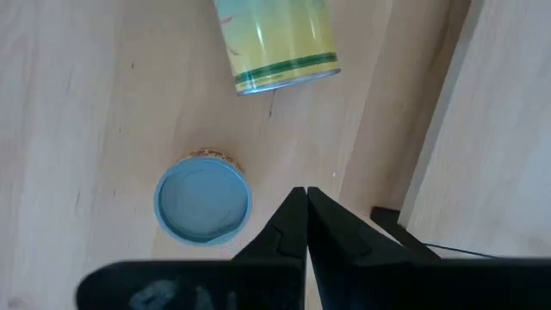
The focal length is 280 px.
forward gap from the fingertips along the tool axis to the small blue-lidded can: 0.07m.
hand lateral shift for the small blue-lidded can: Left by 0.06m.
